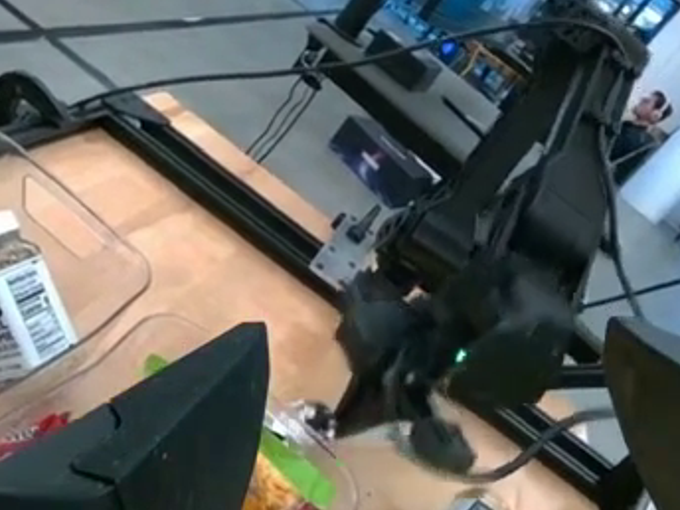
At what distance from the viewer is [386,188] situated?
331.9 cm

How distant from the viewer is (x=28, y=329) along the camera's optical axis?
393 millimetres

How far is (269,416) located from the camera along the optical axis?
34.8cm

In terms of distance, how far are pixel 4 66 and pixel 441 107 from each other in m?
1.80

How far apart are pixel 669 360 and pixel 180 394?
6.4cm

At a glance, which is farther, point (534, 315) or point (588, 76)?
point (588, 76)

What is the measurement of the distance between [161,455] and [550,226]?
41.3 cm

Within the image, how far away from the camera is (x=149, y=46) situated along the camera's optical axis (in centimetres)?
309.0

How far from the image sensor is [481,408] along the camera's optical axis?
41.5cm

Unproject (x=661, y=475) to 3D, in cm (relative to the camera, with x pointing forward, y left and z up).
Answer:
(8.8, -4.5, -3.1)

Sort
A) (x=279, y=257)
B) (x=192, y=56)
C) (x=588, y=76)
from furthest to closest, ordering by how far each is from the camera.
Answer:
(x=192, y=56)
(x=279, y=257)
(x=588, y=76)

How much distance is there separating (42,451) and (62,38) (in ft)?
9.67

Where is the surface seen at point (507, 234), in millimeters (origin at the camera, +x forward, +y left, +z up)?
(448, -119, 15)

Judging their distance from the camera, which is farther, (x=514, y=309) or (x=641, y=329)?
(x=514, y=309)

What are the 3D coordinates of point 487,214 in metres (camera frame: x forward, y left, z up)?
(0.680, -0.159, 0.044)

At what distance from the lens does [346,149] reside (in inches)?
136.60

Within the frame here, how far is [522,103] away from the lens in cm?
62.4

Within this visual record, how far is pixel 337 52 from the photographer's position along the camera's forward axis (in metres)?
1.06

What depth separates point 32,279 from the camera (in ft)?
1.32

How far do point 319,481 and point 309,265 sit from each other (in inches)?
15.61

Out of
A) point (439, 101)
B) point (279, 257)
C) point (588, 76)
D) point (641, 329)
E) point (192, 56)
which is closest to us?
point (641, 329)

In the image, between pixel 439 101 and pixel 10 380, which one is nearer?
pixel 10 380

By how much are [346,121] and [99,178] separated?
2933mm
